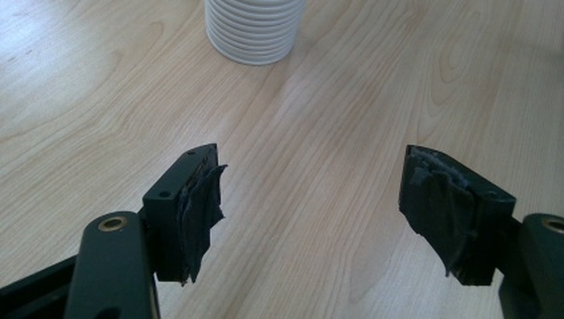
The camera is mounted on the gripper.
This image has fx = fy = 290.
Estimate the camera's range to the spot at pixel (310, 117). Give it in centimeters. roughly 21.3 cm
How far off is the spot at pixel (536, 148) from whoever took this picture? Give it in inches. roughly 9.4 in
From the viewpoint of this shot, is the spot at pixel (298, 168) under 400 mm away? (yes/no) yes
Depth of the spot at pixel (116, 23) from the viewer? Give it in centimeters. roughly 22.1 cm
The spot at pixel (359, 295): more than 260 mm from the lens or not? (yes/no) no
